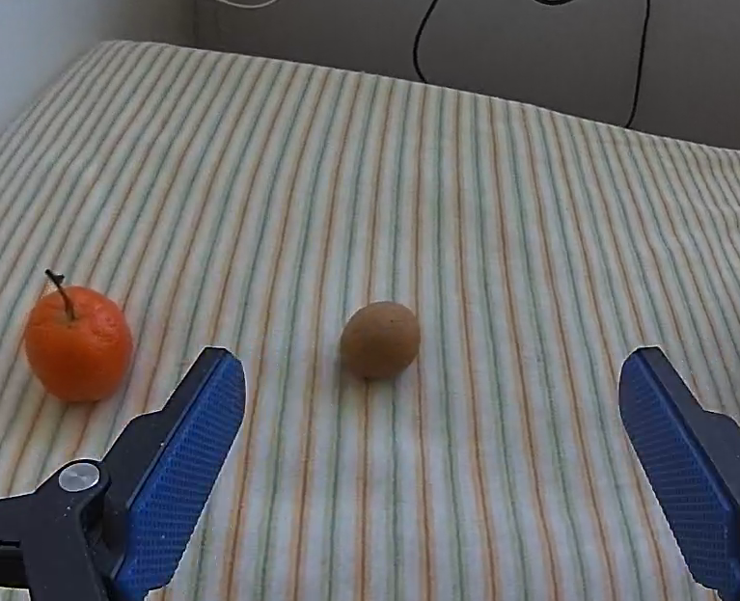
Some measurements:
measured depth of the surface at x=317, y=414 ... 19.0 centimeters.
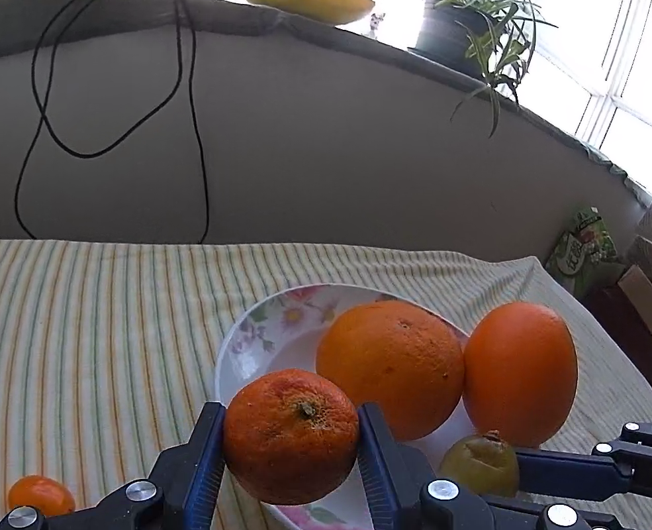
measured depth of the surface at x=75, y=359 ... 17.9 centimeters.
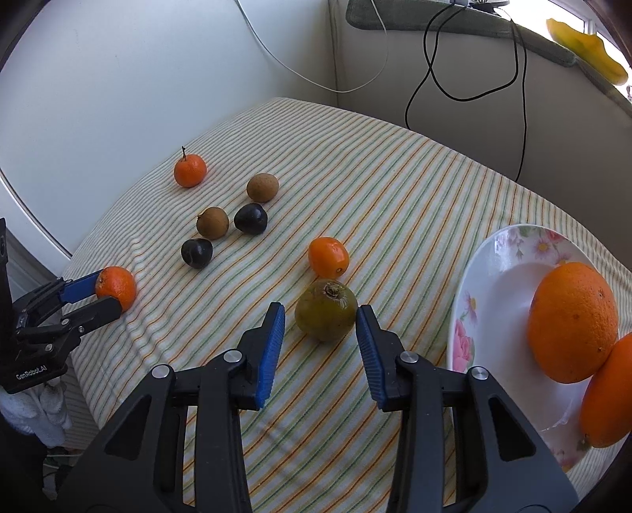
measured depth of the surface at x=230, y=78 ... 29.1 centimeters.
